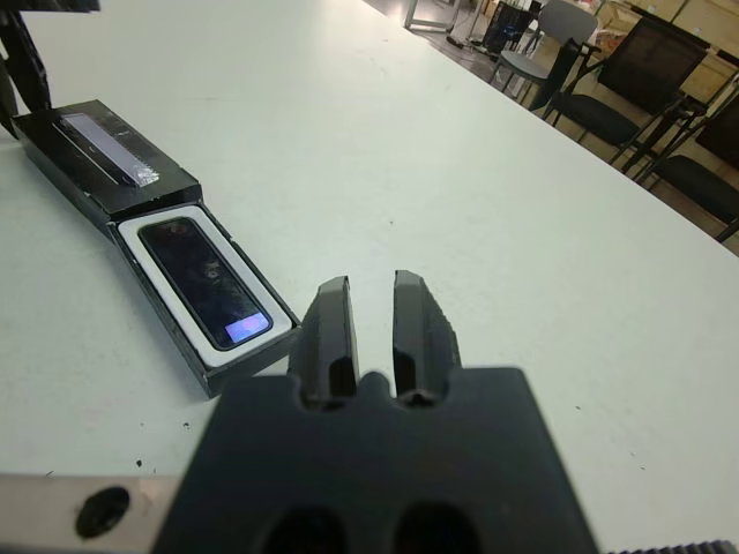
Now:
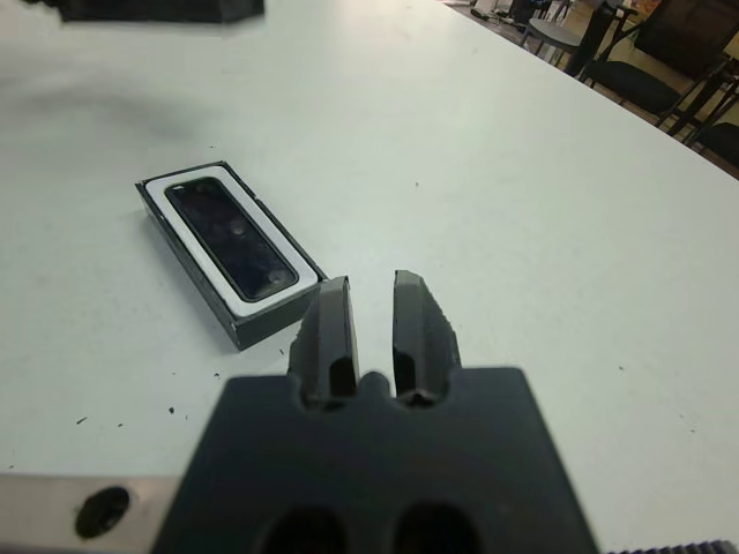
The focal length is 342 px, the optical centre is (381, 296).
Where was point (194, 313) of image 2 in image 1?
[164, 358]
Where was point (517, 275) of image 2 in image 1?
[484, 314]
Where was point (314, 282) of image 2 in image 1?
[289, 328]
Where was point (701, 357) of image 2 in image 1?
[652, 393]
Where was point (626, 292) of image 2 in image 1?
[584, 331]
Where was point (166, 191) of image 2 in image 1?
[140, 232]
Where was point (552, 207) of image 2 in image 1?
[517, 246]
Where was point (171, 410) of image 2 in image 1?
[138, 463]
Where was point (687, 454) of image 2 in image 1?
[639, 490]
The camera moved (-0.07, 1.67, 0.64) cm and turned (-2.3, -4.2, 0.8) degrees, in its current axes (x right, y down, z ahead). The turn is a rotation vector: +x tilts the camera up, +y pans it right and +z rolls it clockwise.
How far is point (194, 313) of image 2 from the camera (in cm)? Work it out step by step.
Same point in image 1: (164, 358)
Lens distortion: small
Corrected for the turn = (164, 358) rotated by (2.3, 4.2, -0.8) degrees = (200, 344)
Disparity in y = 344 − 313 = 31 px
Pixels from centre = 344 − 296 = 48 px
Depth = (focal length × move down − pixels from centre × move ahead) ÷ disparity = (342 × 1.67 − 48 × 0.64) ÷ 31 = (571.14 − 30.72) ÷ 31 = 540.42 ÷ 31 = 17.4 cm
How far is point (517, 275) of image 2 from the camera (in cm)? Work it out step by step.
Same point in image 1: (484, 314)
Lens distortion: small
Corrected for the turn = (484, 314) rotated by (2.3, 4.2, -0.8) degrees = (512, 299)
Disparity in y = 299 − 275 = 24 px
Pixels from centre = 299 − 296 = 3 px
Depth = (focal length × move down − pixels from centre × move ahead) ÷ disparity = (342 × 1.67 − 3 × 0.64) ÷ 24 = (571.14 − 1.92) ÷ 24 = 569.22 ÷ 24 = 23.7 cm
